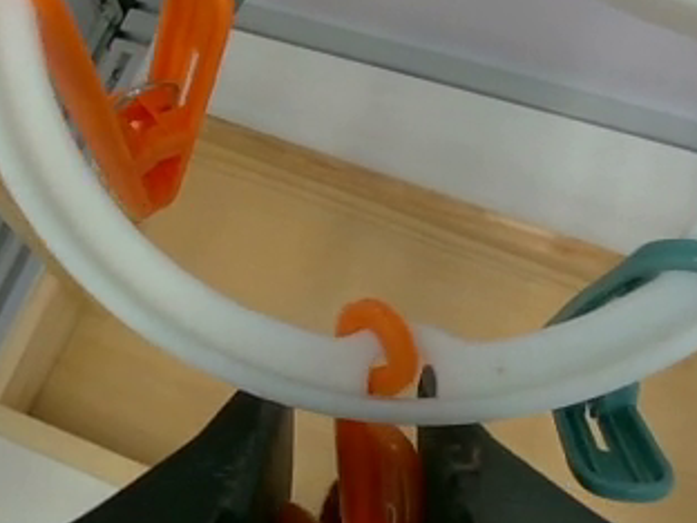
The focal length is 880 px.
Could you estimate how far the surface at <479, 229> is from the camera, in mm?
approx. 544 millimeters
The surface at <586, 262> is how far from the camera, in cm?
approx. 53.0 centimeters
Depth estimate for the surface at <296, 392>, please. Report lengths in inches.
approx. 4.0 inches
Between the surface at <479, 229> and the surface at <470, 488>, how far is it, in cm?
approx. 45.9 centimeters
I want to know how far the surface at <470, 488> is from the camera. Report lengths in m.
approx. 0.092 meters
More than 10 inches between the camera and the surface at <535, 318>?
yes
